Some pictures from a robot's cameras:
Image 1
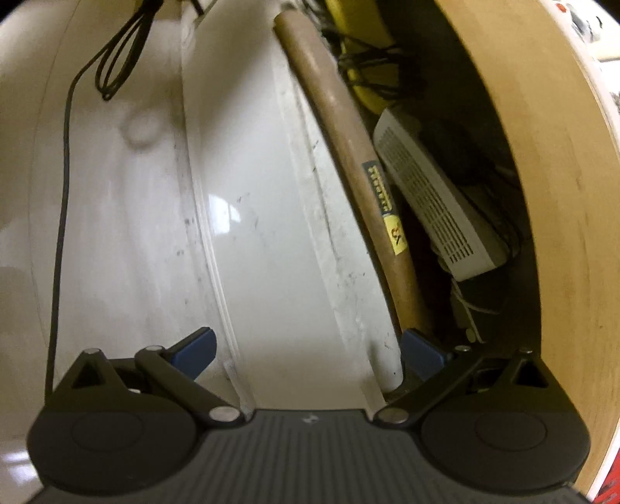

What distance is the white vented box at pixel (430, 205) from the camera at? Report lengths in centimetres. 19.4cm.
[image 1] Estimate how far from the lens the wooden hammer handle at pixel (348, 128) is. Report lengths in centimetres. 17.3cm.
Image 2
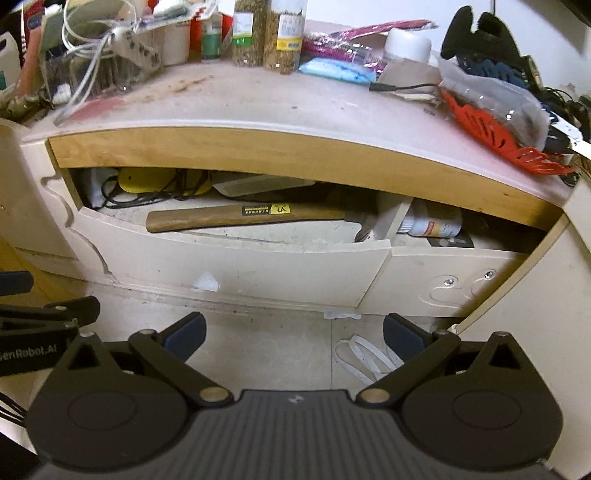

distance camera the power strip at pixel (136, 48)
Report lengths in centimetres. 25.4cm.
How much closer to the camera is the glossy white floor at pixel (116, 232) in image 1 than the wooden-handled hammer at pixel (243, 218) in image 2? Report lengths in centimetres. 10.7cm.
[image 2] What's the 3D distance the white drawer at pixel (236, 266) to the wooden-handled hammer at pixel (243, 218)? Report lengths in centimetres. 7.0cm.
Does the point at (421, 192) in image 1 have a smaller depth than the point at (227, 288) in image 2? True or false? True.
